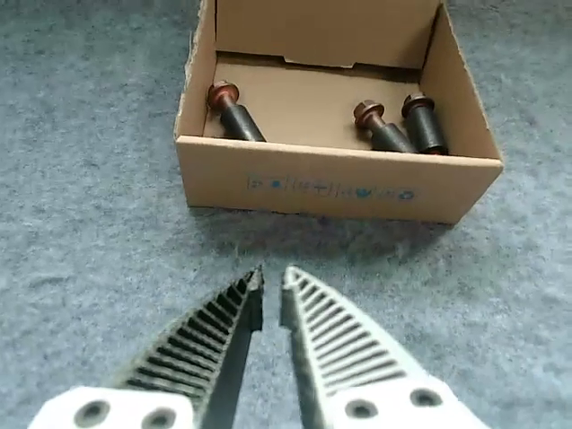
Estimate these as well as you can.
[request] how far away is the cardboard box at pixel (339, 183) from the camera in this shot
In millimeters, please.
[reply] 198
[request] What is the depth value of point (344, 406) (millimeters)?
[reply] 80
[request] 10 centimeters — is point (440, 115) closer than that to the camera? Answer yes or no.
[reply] no
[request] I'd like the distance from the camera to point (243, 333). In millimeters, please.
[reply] 110
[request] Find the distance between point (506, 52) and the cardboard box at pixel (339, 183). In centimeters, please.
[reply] 23
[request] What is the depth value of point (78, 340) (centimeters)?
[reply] 18
